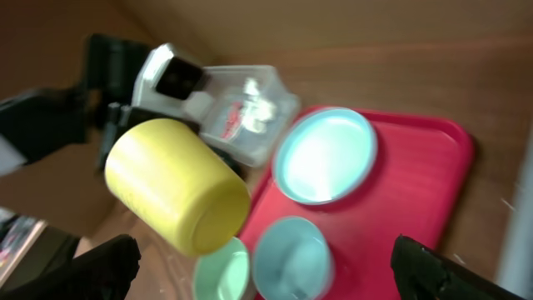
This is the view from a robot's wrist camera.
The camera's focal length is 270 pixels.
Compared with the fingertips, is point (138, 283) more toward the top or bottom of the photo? Bottom
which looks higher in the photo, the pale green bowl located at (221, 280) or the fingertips The fingertips
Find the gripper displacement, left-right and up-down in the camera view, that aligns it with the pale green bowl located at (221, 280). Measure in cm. Left 7.6 cm, down 33.2 cm
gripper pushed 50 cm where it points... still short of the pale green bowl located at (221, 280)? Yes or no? No
